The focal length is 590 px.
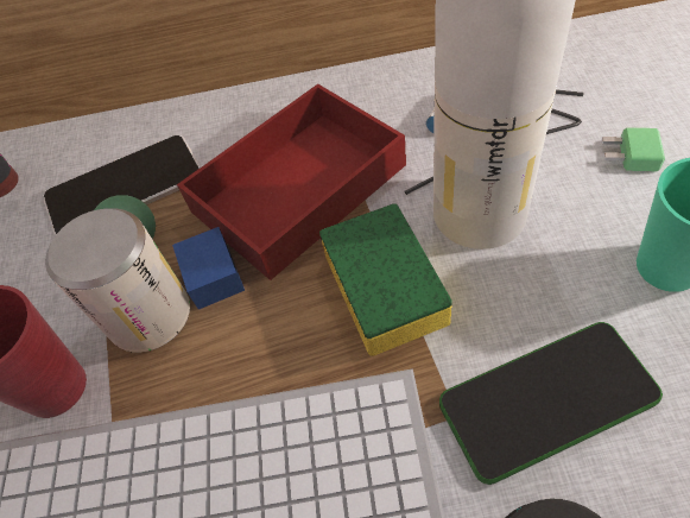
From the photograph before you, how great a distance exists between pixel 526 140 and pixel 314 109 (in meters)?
0.277

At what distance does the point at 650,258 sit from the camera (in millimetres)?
469

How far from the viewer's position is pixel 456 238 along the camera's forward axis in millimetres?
530

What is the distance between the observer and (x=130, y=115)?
2.271 ft

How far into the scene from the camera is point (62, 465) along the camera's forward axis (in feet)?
1.456

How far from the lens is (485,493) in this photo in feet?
1.352

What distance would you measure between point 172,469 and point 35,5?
58.3 cm

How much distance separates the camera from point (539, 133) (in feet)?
1.413

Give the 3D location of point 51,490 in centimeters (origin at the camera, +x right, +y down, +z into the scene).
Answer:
(-21.3, 16.8, 43.7)

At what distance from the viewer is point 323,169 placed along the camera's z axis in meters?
0.604

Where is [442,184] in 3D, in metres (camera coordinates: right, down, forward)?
(0.082, -0.062, 0.493)

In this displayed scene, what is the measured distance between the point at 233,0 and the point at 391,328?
508 mm

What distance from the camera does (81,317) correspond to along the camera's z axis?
1.766 ft

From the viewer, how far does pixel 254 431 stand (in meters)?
0.440

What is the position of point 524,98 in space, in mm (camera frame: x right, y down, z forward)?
(120, -108, 390)

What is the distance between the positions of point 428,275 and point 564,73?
13.16 inches
